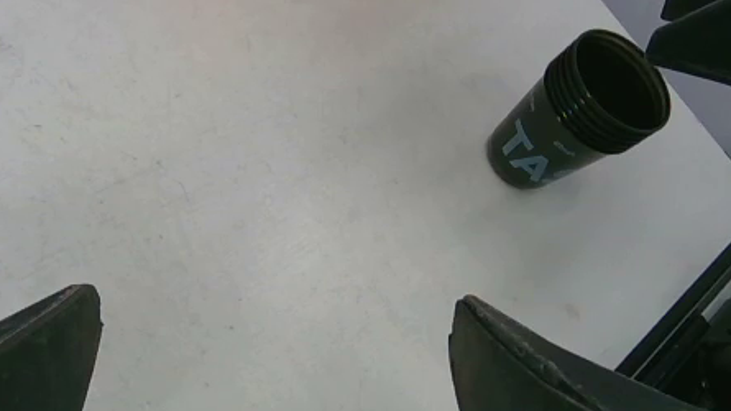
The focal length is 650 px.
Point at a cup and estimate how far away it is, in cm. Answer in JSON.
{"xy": [580, 132], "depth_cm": 47.8}
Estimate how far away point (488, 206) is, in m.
0.535
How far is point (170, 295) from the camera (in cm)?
40.8
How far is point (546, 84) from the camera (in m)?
0.480
